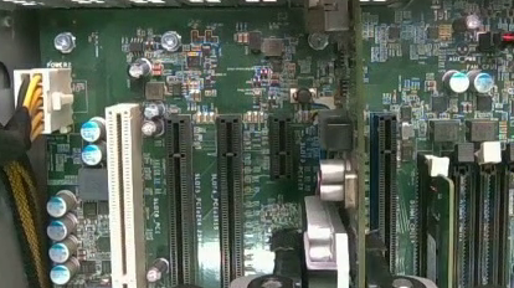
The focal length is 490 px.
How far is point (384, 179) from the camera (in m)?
0.196
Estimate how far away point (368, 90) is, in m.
0.198
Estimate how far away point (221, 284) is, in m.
0.199
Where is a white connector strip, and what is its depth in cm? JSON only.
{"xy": [122, 117], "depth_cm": 18.2}
